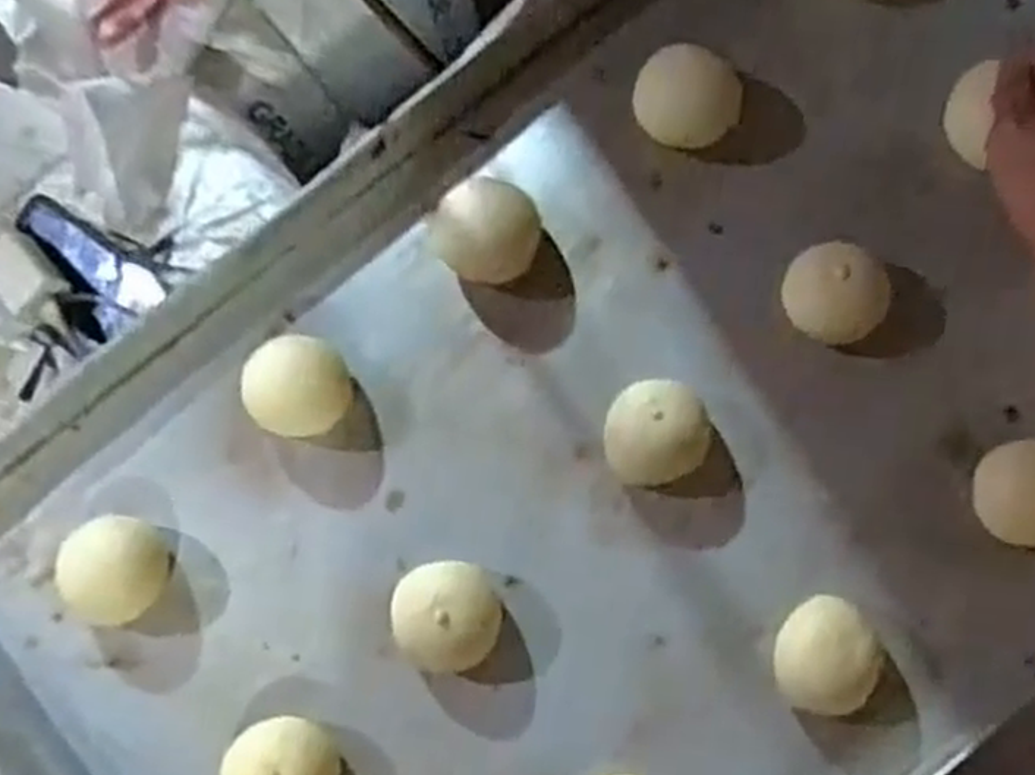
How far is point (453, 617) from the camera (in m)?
0.548
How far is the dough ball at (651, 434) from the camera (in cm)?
57.3
